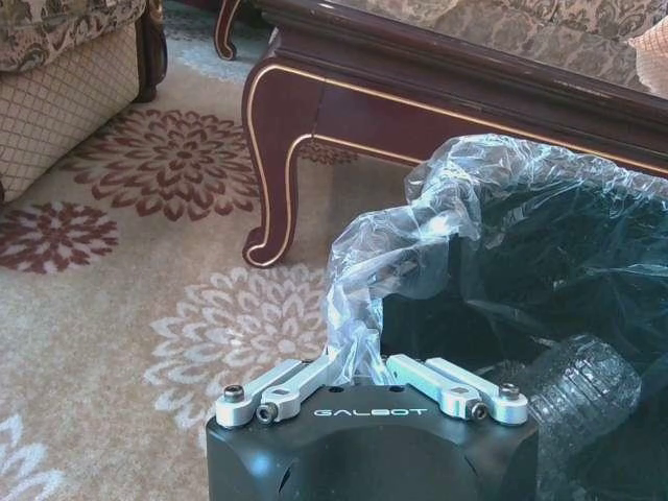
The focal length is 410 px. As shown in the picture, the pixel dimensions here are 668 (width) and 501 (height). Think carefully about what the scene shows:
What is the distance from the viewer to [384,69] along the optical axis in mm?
592

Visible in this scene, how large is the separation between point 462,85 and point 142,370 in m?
0.643

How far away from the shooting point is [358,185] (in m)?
1.209

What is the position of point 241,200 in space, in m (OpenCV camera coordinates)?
(-0.230, -0.137, 1.016)

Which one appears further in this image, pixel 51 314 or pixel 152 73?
pixel 152 73

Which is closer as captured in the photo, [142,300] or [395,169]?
[142,300]

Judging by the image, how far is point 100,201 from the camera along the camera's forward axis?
34.91 inches

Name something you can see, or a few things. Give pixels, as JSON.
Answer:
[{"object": "clear plastic liner", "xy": [438, 224]}]

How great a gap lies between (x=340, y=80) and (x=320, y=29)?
80 millimetres

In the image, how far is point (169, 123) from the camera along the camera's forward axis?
121.4cm

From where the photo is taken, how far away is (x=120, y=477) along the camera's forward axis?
51.0 cm

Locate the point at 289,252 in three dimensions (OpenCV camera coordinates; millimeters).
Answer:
(-100, -10, 912)

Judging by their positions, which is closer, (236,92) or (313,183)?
(313,183)

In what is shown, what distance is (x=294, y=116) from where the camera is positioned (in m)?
0.647

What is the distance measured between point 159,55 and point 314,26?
35.02 inches

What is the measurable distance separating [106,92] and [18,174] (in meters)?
0.361

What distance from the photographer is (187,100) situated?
4.454 feet

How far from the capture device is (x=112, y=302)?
0.704 metres
